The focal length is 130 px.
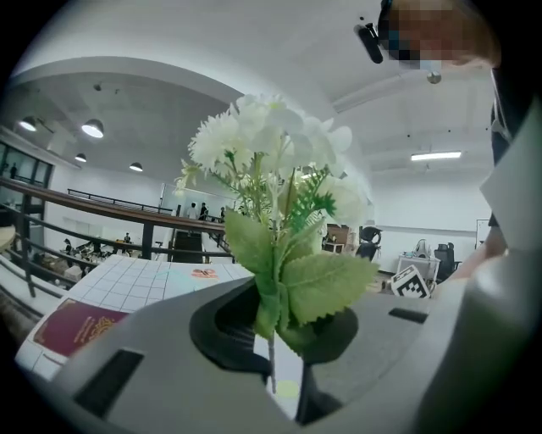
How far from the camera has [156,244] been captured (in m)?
3.310

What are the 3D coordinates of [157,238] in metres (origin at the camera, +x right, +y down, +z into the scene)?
(-3.785, 0.793, 3.424)

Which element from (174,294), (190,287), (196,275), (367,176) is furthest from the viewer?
(367,176)

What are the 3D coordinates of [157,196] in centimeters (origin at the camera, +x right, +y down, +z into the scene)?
(-421.1, -70.1, 382.4)

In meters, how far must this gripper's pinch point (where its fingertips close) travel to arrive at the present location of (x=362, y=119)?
3.396

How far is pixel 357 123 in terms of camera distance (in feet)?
6.965

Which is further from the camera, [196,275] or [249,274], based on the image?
[249,274]

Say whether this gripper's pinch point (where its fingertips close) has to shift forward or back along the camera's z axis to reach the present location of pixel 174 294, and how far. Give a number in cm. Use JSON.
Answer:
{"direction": "forward", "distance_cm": 22.4}

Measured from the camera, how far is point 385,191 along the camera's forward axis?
10.312 ft

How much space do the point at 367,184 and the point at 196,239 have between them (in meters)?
6.318

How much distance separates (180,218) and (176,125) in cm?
323.8

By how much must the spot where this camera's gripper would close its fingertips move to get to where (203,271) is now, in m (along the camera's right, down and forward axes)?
(-0.345, 0.235, 0.465)

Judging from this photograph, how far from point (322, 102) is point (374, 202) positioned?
329.2cm

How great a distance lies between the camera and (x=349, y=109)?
6.116ft

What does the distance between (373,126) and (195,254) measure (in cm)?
381.7

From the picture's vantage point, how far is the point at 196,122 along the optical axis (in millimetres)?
2387

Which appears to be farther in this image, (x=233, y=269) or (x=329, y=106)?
(x=329, y=106)

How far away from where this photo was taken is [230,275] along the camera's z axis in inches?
23.61

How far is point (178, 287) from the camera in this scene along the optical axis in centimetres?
38.1

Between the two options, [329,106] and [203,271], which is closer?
[203,271]

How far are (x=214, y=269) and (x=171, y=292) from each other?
11.84 inches

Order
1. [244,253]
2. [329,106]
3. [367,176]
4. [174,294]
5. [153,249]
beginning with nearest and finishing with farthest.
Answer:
[244,253], [174,294], [153,249], [329,106], [367,176]

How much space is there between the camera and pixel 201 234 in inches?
191.26

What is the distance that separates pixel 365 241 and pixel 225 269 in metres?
1.259

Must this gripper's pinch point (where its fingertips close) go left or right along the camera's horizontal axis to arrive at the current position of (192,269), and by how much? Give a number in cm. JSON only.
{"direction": "left", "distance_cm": 40.5}

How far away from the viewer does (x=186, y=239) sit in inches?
176.78

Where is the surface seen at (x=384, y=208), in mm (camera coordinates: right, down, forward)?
(3484, -184, 3115)
